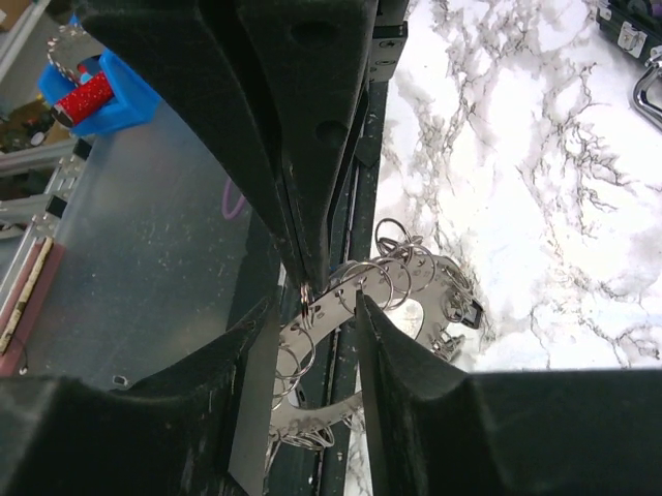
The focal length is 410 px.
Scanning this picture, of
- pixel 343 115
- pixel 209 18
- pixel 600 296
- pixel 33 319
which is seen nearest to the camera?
pixel 209 18

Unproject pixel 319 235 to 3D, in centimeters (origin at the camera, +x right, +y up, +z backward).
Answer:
(-0.5, 0.5, -13.2)

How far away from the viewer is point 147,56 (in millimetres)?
73

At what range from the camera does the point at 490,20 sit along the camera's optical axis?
48.8 centimetres

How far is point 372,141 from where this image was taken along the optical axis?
48.6 centimetres

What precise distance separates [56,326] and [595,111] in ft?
2.28

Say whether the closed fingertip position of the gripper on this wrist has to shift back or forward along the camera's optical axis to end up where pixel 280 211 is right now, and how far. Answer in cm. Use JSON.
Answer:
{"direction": "back", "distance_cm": 2.6}

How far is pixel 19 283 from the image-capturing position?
550 millimetres

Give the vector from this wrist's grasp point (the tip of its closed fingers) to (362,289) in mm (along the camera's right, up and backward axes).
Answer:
(19, 2, -29)

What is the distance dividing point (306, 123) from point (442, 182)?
346mm

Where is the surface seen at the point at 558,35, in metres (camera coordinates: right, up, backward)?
(0.246, 0.235, -0.440)

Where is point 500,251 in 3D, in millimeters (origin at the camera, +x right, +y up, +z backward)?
(150, -1, -365)

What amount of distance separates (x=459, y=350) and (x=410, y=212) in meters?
0.15

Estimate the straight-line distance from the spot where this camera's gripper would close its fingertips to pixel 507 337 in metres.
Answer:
0.24

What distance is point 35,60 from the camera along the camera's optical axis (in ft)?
6.85

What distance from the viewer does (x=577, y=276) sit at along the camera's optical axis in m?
0.33

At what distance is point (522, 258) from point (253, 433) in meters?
0.32

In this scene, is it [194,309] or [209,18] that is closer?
[209,18]

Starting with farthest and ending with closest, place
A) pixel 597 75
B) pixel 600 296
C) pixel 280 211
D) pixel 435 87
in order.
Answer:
pixel 435 87, pixel 597 75, pixel 600 296, pixel 280 211

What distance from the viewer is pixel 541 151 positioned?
390 millimetres

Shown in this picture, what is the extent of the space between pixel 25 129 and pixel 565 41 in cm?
225.8

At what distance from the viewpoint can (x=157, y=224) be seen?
55.9cm

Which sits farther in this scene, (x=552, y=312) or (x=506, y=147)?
(x=506, y=147)

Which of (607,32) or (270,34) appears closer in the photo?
(270,34)

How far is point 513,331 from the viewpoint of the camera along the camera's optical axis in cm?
33.3

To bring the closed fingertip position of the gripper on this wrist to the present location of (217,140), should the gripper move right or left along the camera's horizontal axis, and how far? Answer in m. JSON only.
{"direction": "left", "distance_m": 0.022}

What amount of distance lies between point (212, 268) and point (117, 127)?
375 millimetres
